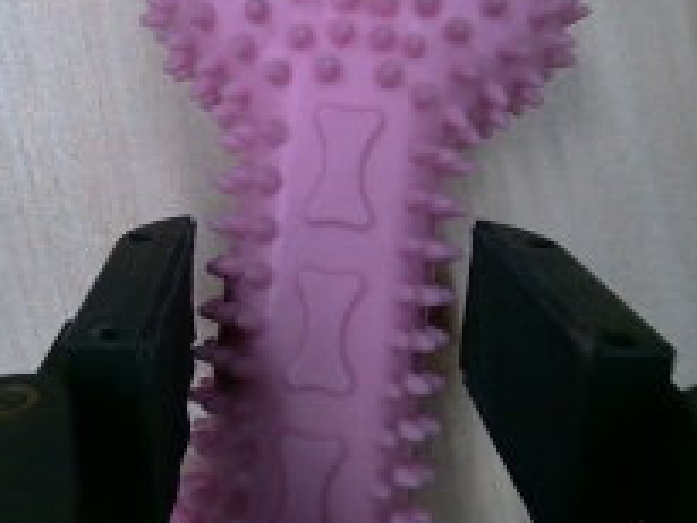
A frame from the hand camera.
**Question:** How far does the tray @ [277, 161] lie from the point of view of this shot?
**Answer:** I can't spot any tray.

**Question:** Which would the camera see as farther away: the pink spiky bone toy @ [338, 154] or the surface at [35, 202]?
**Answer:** The surface at [35, 202]

